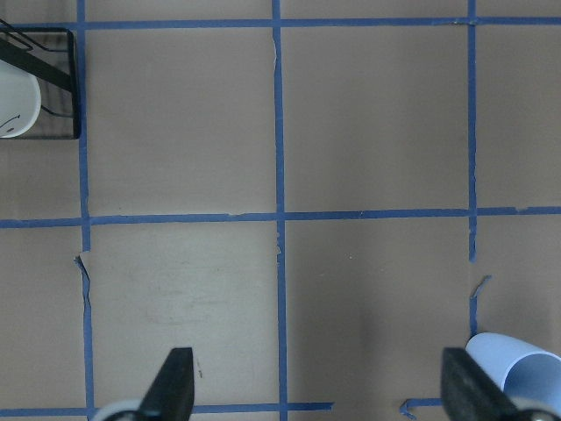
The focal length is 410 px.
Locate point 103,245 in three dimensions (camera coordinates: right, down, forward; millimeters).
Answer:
(-221, 41, 503)

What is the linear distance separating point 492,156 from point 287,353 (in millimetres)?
356

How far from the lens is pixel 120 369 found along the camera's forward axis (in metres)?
0.51

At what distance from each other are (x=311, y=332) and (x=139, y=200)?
0.27 metres

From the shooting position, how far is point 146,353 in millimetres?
506

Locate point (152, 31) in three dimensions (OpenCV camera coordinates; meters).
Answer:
(-0.160, -0.223, 0.500)

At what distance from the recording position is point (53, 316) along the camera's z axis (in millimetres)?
503

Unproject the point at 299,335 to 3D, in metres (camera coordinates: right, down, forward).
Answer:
(0.021, 0.154, 0.508)

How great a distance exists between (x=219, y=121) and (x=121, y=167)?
134 mm

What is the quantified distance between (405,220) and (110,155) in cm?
37.5

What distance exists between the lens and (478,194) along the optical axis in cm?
50.9

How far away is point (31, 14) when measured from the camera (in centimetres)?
49.6

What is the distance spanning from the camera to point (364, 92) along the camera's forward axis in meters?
0.51

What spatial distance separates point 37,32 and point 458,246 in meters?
0.58

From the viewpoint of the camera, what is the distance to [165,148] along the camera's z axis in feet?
1.65

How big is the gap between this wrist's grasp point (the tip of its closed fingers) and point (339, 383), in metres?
0.39

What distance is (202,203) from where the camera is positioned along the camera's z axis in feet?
1.66

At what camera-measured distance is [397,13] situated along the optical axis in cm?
50.4

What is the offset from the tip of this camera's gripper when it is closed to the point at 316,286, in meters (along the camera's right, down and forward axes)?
(0.029, 0.035, 0.348)

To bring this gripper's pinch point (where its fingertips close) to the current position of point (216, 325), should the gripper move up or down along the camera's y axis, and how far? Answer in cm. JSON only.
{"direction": "down", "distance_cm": 8.4}

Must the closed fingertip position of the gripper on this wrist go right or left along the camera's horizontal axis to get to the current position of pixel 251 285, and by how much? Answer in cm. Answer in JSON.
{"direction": "left", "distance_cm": 5.2}

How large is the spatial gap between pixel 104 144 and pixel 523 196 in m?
0.53
